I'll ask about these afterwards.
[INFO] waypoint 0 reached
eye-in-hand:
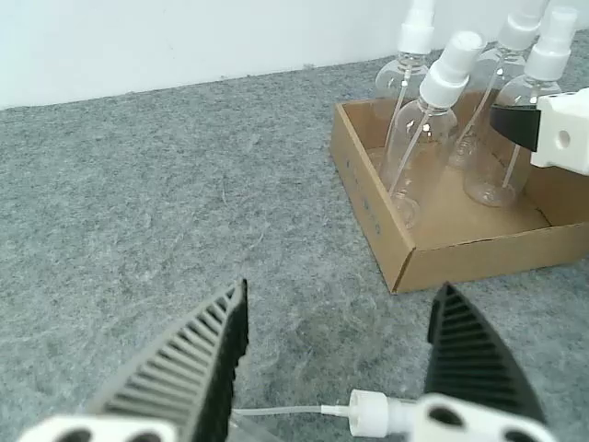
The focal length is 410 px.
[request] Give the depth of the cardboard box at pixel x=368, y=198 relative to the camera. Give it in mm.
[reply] Around 326mm.
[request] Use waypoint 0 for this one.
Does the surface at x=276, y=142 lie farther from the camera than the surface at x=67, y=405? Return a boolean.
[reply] True
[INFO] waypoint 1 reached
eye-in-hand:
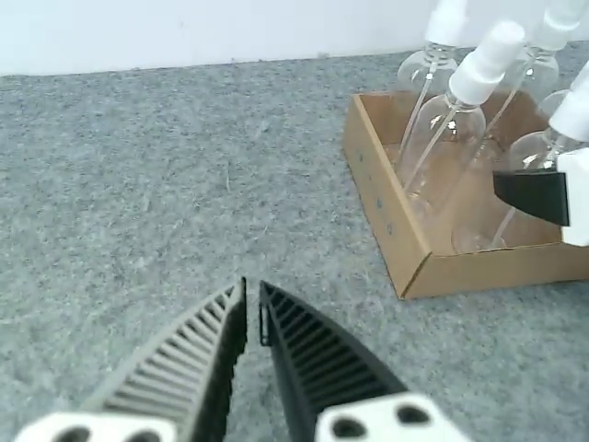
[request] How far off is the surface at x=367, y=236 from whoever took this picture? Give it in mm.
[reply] Around 313mm.
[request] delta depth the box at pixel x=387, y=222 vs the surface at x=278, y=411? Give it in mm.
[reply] Around 58mm.
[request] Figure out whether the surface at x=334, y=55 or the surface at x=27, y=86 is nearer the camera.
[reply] The surface at x=27, y=86.
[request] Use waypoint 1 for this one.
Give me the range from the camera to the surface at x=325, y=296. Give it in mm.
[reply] Around 279mm.
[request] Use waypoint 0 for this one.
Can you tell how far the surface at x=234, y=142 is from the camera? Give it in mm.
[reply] Around 402mm.
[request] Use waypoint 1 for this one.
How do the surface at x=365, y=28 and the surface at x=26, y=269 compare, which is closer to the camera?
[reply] The surface at x=26, y=269.
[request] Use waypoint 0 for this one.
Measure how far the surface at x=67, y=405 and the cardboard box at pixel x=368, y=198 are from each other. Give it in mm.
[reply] Around 247mm.
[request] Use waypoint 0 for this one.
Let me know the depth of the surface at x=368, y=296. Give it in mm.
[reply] Around 302mm.
